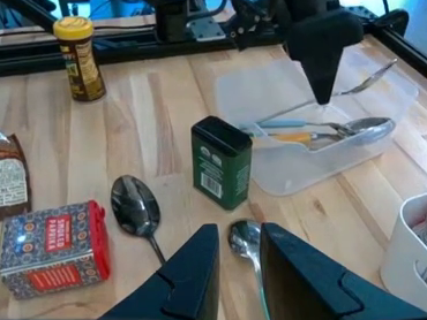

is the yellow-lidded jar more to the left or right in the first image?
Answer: left
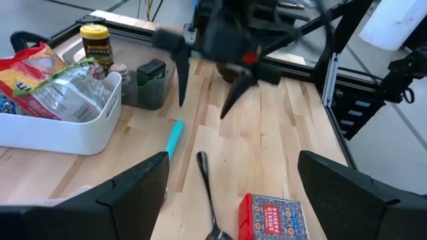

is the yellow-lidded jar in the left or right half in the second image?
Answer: left
